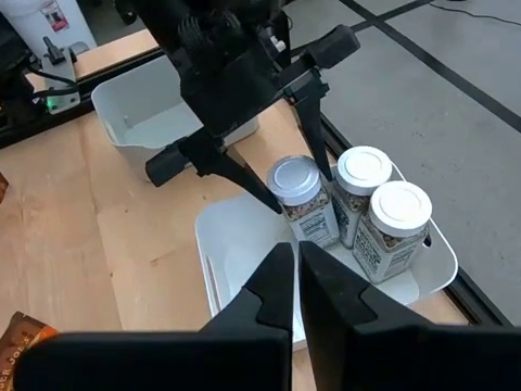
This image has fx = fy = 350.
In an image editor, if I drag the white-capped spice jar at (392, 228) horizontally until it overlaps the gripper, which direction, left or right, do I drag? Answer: left
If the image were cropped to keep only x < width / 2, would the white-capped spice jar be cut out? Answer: yes
